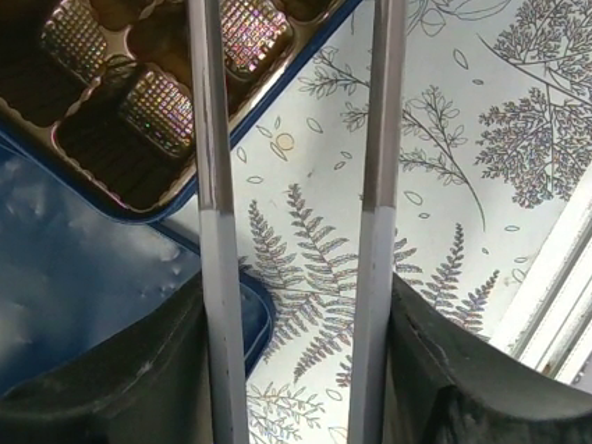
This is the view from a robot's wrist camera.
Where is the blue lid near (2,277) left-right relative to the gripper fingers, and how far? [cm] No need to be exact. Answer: Left by 14 cm
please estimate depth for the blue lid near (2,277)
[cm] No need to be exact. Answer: 29 cm
